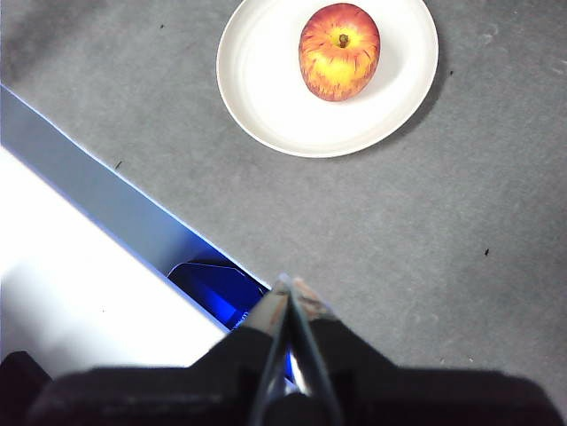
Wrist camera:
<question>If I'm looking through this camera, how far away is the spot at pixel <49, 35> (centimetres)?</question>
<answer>about 45.7 centimetres</answer>
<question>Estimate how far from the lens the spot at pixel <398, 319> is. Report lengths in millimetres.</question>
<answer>about 328 millimetres</answer>
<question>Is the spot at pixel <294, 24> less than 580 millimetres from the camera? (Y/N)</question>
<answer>Y</answer>
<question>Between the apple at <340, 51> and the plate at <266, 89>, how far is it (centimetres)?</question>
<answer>about 9.8 centimetres</answer>
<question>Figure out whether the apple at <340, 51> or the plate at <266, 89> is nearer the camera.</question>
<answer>the apple</answer>
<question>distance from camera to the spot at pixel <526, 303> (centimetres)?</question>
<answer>about 31.4 centimetres</answer>
